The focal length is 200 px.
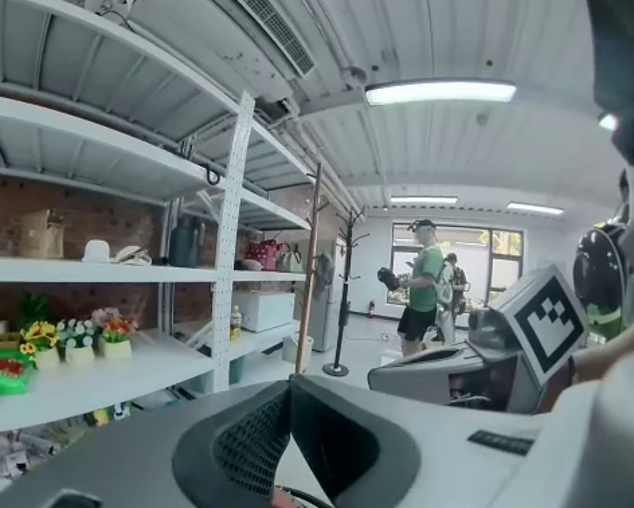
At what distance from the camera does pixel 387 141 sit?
2.68 meters

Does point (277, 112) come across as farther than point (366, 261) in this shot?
No

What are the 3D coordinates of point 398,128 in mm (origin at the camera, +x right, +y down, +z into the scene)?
(1038, -1588, 2368)

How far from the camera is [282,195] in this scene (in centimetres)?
247.9

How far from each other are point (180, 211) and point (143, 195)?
0.28 metres

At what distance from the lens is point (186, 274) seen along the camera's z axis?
0.68 metres

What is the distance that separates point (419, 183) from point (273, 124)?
2652 mm

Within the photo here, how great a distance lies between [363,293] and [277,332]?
430.8 cm

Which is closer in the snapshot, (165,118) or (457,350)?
(457,350)

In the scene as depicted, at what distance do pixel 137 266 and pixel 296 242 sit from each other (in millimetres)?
2306

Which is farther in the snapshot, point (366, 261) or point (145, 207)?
point (366, 261)

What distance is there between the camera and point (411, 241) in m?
5.40

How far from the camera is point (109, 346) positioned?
53.0 centimetres

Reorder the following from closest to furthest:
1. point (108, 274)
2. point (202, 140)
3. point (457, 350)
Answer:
point (457, 350) < point (108, 274) < point (202, 140)

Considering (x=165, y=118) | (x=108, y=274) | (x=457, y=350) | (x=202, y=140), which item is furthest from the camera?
(x=202, y=140)

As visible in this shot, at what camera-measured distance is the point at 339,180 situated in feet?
10.24

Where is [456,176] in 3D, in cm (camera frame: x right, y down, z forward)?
(237.9, -136.3, 316.5)

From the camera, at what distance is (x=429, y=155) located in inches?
110.97

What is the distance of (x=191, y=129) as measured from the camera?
3.342ft

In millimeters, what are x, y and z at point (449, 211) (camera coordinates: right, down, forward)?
(3467, -1174, 4996)

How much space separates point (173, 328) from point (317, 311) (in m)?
1.71

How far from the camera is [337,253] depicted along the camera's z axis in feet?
8.57

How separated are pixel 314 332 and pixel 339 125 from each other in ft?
8.68
